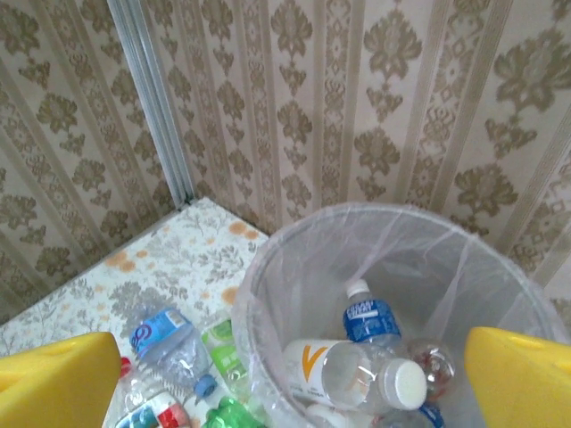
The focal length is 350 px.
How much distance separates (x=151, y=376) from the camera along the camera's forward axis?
0.52 metres

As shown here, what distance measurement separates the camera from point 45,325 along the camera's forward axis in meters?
0.62

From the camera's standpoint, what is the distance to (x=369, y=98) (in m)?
0.43

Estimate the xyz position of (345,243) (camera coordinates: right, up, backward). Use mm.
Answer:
(69, -36, -417)

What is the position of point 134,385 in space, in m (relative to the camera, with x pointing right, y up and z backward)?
(-0.227, -0.254, -0.509)

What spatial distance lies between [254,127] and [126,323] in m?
0.42

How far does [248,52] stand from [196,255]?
0.42 metres

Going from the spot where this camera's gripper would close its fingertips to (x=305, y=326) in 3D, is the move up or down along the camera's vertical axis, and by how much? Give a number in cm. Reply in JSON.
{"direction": "down", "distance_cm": 10.8}

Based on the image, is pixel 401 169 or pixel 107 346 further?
pixel 401 169

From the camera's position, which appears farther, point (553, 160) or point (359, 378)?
point (553, 160)

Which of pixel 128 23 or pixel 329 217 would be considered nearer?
pixel 329 217

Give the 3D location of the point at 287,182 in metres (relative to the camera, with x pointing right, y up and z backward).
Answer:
(-0.001, 0.057, -0.634)

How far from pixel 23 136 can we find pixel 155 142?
252mm

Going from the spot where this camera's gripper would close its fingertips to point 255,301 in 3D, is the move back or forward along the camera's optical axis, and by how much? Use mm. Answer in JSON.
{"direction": "forward", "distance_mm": 220}

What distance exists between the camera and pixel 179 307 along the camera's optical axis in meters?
0.64

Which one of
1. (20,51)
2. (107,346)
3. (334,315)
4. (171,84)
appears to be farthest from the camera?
(171,84)

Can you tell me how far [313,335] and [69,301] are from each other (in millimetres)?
494

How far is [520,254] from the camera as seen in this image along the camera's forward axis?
41.9 cm

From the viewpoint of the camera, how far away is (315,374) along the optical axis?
320 millimetres

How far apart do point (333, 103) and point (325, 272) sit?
0.23 meters

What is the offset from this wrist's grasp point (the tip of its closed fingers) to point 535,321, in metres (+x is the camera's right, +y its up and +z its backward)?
(0.212, -0.057, -0.203)

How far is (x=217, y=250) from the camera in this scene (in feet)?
2.44

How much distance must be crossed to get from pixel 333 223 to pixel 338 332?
192mm

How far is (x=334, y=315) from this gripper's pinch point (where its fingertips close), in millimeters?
413

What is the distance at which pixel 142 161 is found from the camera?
788 mm

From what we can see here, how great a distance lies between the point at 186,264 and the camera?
719 mm

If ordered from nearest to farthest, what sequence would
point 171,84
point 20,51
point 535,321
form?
point 535,321 → point 20,51 → point 171,84
